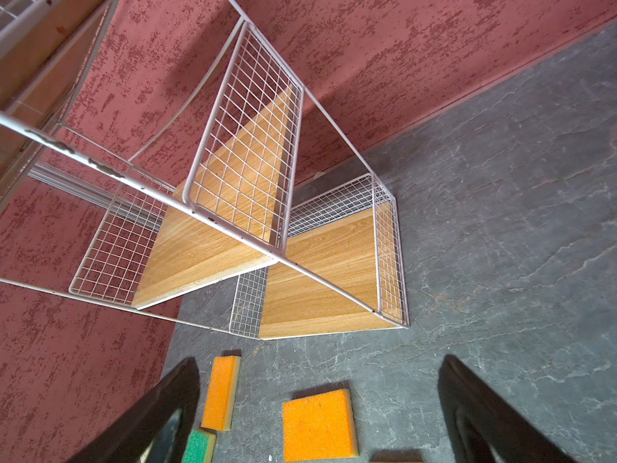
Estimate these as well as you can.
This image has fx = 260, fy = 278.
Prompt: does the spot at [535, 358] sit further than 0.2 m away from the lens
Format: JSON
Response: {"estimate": true}

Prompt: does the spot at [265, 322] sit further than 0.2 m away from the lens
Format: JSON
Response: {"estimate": true}

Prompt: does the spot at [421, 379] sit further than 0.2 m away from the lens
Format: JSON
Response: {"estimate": true}

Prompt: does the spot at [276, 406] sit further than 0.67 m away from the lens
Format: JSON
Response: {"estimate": false}

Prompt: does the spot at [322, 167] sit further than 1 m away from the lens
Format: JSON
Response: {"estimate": false}

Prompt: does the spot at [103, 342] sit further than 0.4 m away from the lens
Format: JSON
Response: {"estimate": true}

